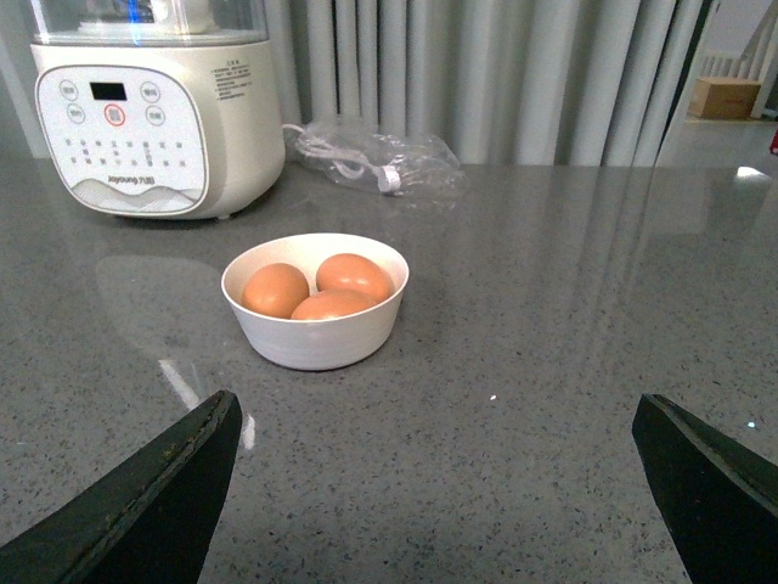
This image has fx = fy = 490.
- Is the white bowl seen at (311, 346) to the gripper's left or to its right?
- Left, no doubt.
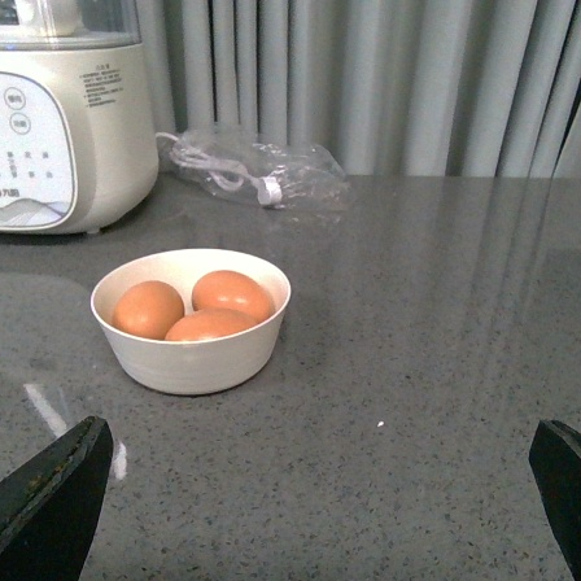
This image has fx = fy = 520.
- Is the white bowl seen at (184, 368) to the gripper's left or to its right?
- Left, no doubt.
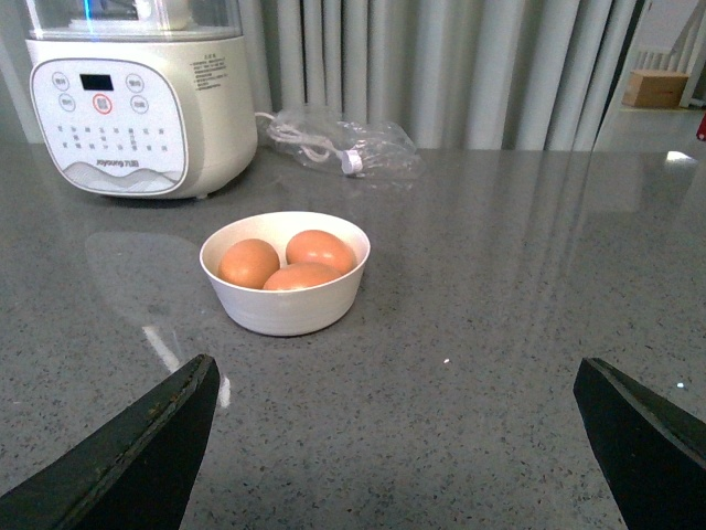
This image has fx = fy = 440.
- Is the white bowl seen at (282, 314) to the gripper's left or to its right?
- Left, no doubt.
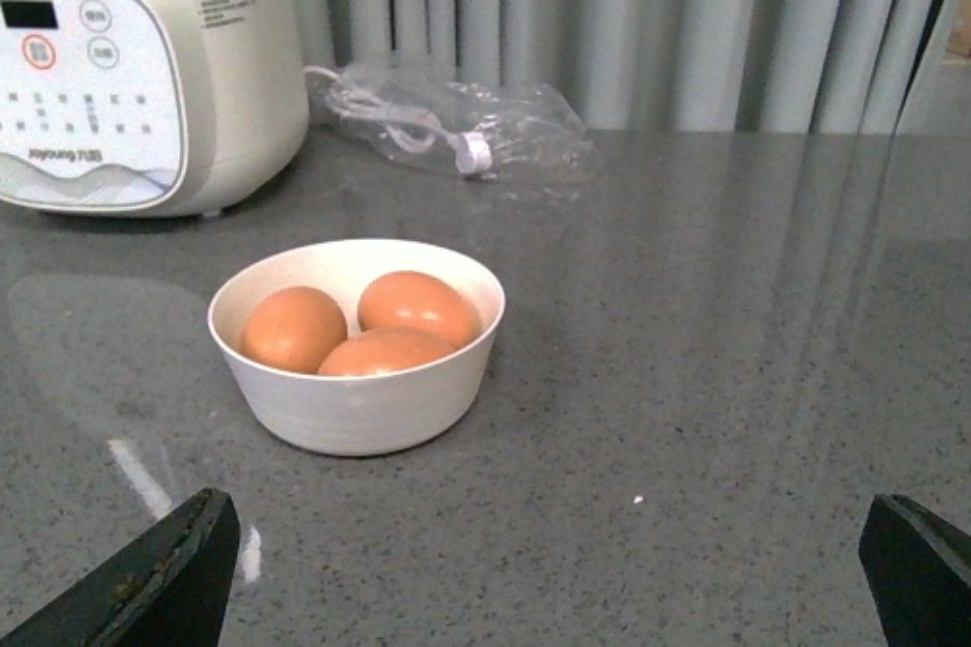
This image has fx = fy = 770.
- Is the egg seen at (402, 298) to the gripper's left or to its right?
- Left, no doubt.
